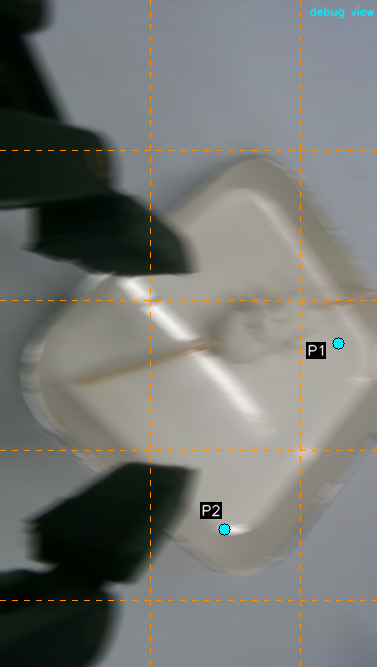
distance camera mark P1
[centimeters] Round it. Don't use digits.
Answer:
Nineteen centimetres.
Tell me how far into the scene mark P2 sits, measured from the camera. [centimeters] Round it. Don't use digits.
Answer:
Seventeen centimetres.
